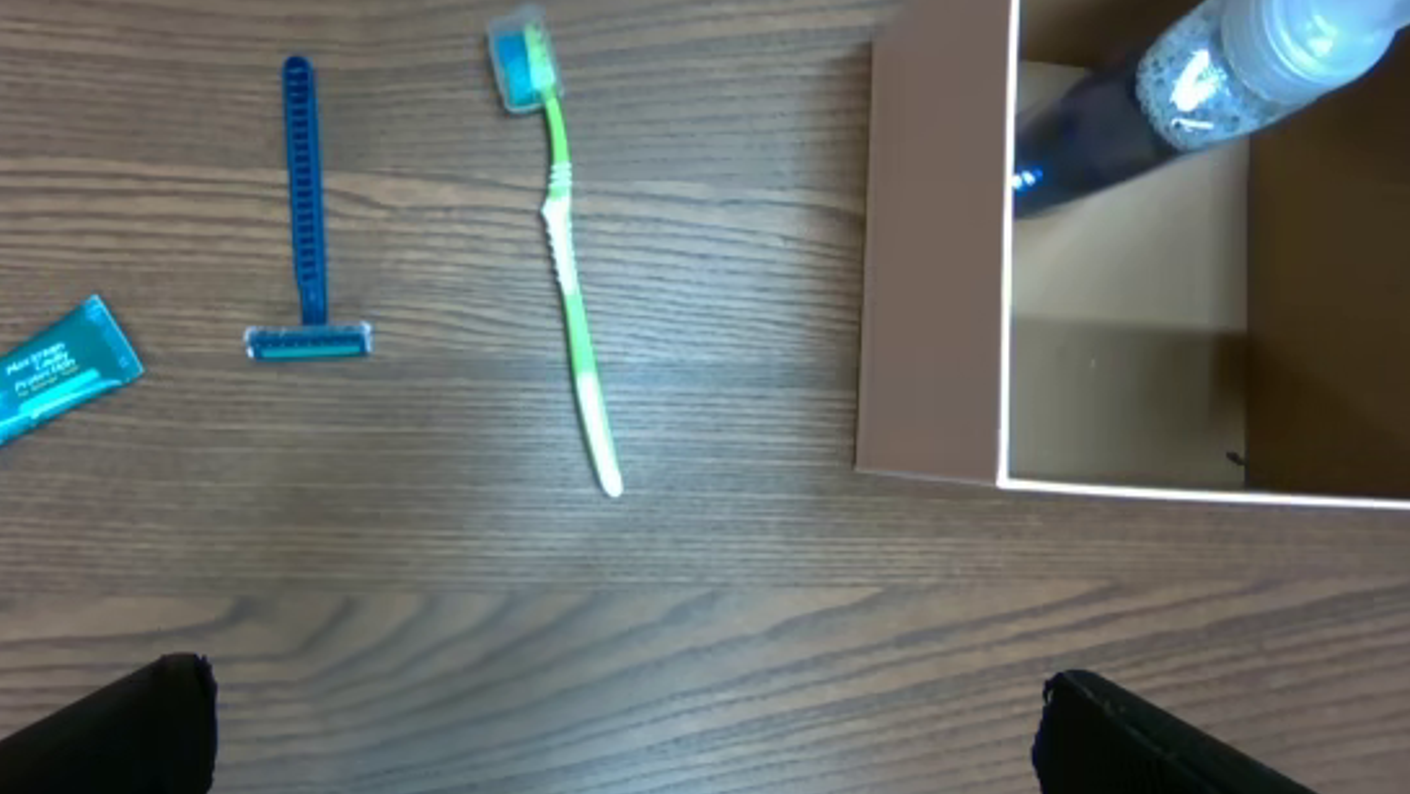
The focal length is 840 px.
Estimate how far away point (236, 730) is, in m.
0.31
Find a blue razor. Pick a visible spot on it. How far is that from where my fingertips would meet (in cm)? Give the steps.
Where the fingertips would meet: pixel (622, 698), depth ≈ 9.5 cm
Blue razor: pixel (314, 342), depth ≈ 30.5 cm
Ahead = object depth - fingertip depth = 30.5 - 9.5 = 21.0 cm
Right of the fingertips ≈ -11.4 cm
Down from the fingertips ≈ -5.5 cm
Straight-line distance = √(ahead² + right² + down²) = √(21.0² + (-11.4)² + (-5.5)²) = 24.5 cm
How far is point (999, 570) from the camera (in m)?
0.35
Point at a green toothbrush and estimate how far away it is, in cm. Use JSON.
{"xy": [521, 58], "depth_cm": 32.1}
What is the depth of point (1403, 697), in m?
0.38
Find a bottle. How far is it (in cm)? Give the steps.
Pixel: (1287, 34)
Edge pixels: (1198, 5), (1264, 126)
Size in the image = √((1264 - 1198)² + (126 - 5)²) = 138 px
Actual size ≈ 4.2 cm
Depth = focal length · actual size / size in the image = 840 · 4.2 / 138 = 25.6 cm
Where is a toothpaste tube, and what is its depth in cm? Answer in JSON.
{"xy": [73, 360], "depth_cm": 29.4}
